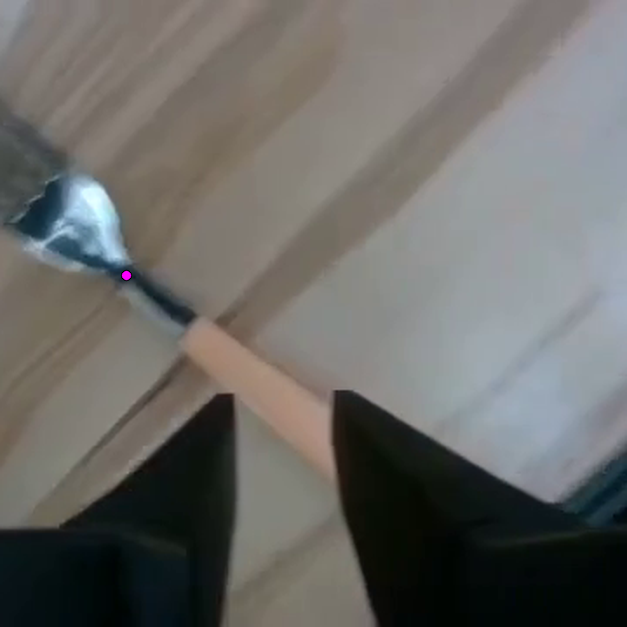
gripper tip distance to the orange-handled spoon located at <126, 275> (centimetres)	7
